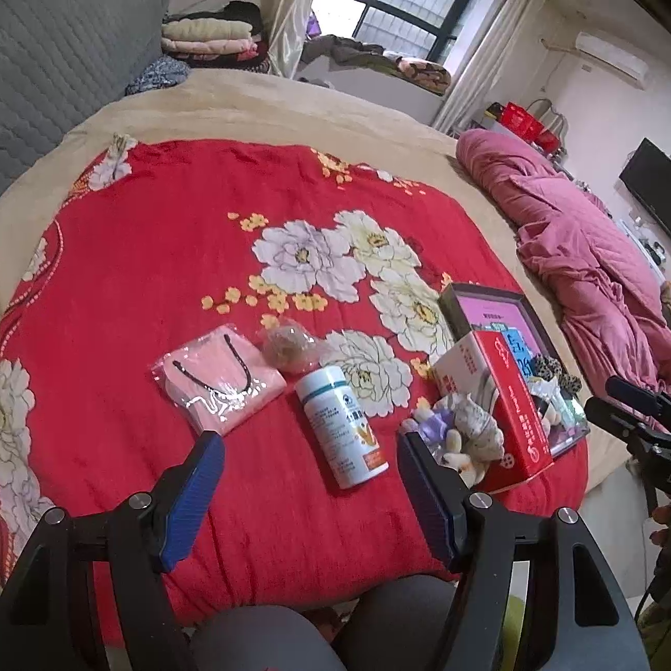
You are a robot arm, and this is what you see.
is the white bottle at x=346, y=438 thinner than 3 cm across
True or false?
false
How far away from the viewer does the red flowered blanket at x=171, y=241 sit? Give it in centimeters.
38.1 cm
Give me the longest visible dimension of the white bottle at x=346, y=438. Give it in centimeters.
10.8 cm
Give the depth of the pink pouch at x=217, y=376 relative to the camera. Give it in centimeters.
27.9 cm
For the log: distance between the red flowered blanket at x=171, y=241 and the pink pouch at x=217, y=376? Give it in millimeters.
225 mm
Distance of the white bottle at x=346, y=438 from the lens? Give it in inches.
10.6 in
